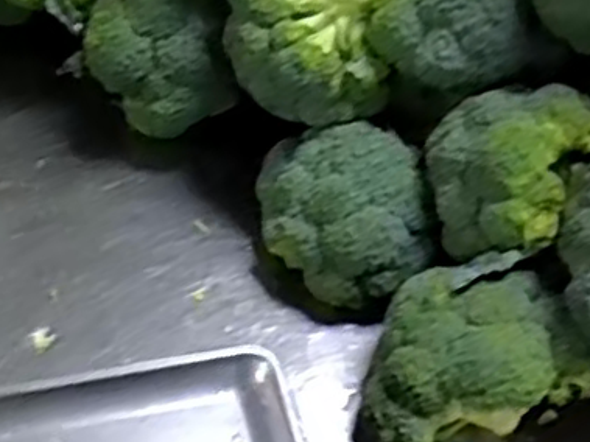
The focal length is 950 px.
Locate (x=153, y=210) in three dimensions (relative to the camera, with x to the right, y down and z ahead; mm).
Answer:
(-101, -7, 676)

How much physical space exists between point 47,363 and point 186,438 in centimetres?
18.0

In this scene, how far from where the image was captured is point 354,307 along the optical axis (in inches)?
24.46

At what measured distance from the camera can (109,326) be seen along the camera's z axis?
615 millimetres

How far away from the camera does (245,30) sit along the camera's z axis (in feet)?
1.965

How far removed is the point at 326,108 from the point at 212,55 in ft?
0.334

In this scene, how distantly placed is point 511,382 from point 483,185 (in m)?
0.116

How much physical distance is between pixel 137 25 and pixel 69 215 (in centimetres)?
14.0

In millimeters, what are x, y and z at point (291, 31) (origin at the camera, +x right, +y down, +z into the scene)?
(-2, -116, 593)

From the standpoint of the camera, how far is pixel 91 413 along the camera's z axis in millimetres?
459

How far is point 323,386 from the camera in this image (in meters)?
0.600

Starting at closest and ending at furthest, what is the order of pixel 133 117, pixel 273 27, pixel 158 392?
pixel 158 392 < pixel 273 27 < pixel 133 117

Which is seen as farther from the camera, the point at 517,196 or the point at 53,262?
the point at 53,262

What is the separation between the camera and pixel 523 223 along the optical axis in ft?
1.808

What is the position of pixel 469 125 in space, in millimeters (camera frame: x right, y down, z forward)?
(103, -56, 570)

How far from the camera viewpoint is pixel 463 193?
1.871ft

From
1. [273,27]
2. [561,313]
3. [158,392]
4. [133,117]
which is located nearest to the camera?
[158,392]

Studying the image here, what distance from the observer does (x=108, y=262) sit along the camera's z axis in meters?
0.646

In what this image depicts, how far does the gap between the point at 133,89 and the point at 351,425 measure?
0.892ft

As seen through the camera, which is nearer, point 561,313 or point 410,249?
point 561,313

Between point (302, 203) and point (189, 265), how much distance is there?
0.098 meters

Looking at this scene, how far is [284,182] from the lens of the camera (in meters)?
0.624

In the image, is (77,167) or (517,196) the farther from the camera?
(77,167)
